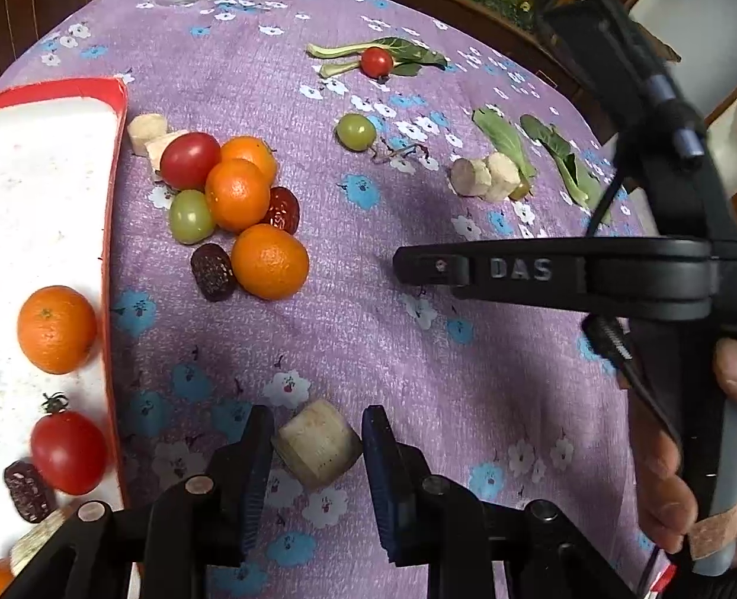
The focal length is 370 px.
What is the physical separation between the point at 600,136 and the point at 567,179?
1481 mm

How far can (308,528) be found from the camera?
0.136 m

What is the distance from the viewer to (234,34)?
0.898 feet

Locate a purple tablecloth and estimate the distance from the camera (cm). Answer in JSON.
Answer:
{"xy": [335, 302], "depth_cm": 18.9}

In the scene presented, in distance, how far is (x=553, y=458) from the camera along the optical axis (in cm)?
21.0

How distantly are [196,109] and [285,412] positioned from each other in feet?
0.679

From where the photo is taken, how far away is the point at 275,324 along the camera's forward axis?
170 mm

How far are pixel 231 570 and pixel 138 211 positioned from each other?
0.184 m

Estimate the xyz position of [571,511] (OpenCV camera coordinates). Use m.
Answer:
(0.153, 0.146, 0.200)

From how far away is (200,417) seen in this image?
138 mm

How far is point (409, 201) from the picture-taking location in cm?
24.7

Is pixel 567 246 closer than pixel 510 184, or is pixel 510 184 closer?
pixel 567 246

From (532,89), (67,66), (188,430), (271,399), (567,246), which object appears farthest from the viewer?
(532,89)

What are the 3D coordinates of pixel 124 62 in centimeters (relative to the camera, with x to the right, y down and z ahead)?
(-19.4, -20.8, 20.8)

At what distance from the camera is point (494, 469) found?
0.614ft

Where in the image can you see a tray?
(106, 181)

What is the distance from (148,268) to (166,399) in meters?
0.066

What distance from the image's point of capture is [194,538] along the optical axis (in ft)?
0.178

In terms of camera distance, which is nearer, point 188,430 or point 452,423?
point 188,430
